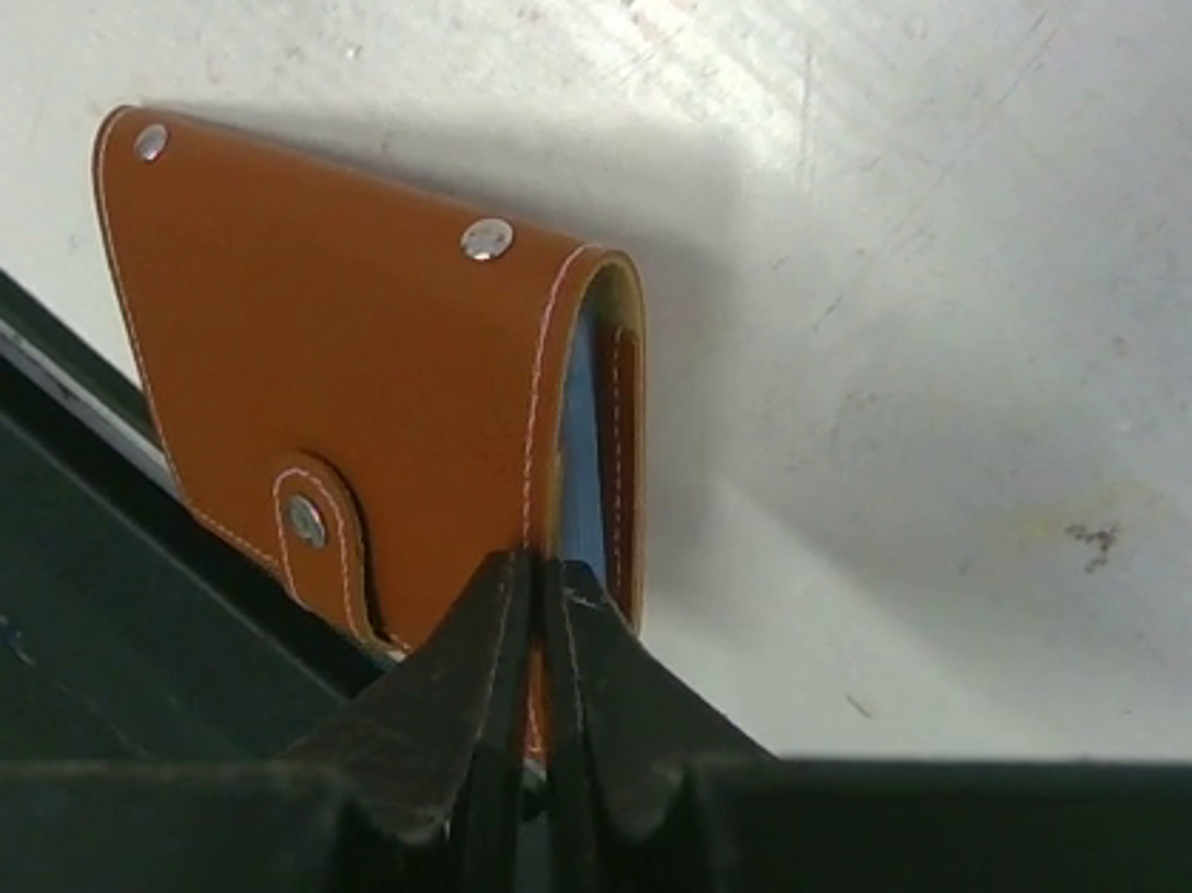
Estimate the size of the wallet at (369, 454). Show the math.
Real span ≈ 7.5 cm
Endpoints: (369, 174), (369, 649)
Apparent span = 649 - 174 = 475 px
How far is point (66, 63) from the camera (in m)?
0.194
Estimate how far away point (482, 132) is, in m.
0.170
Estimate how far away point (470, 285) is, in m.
0.139
